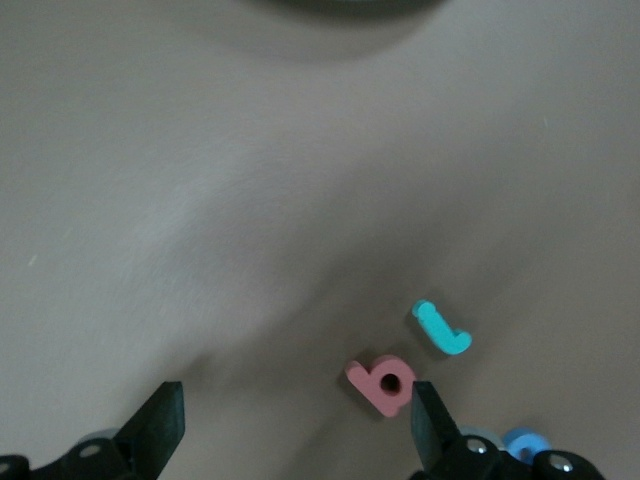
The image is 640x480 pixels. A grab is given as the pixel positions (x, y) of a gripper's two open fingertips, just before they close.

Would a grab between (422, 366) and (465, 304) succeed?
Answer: Yes

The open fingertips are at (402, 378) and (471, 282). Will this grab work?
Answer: Yes

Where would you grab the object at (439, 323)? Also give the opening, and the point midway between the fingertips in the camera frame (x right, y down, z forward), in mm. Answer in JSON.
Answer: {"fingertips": [[414, 357], [457, 299]], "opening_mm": 37, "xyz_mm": [57, 43, 196]}

